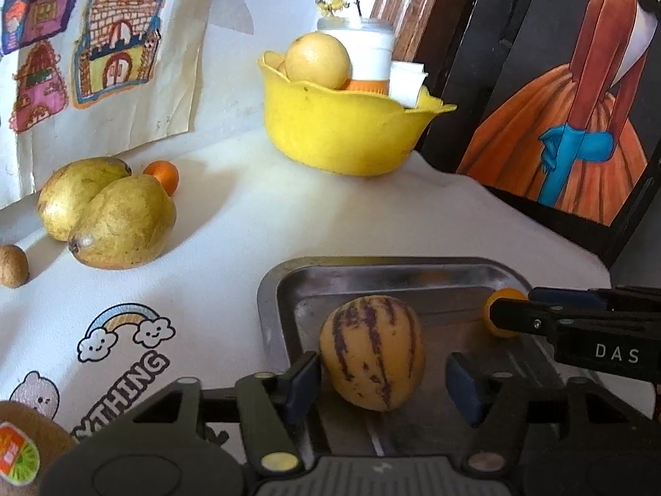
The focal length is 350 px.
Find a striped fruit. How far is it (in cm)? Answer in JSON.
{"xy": [370, 340], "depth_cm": 12.9}
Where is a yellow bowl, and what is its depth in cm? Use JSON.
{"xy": [344, 131], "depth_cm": 29.3}
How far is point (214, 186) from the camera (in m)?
0.273
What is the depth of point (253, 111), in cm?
37.1
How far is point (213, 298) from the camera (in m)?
0.186
